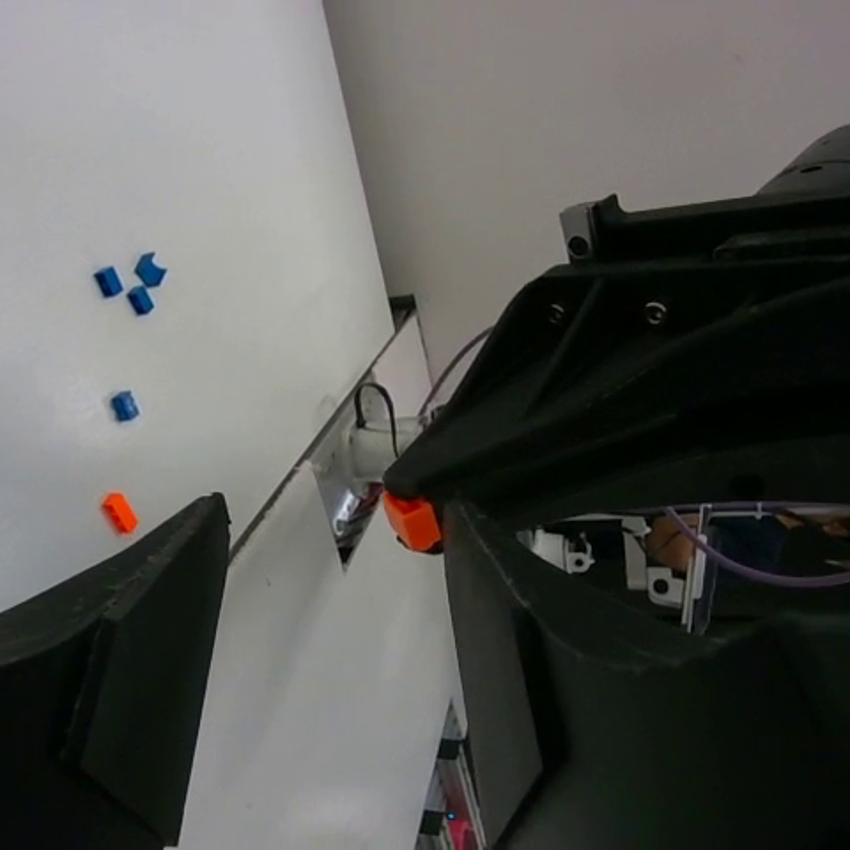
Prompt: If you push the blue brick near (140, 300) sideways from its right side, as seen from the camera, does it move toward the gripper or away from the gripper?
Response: Away from the gripper.

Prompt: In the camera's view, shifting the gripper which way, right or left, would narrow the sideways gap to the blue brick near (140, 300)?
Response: Left.

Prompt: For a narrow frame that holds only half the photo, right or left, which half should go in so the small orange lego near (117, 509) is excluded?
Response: Right.

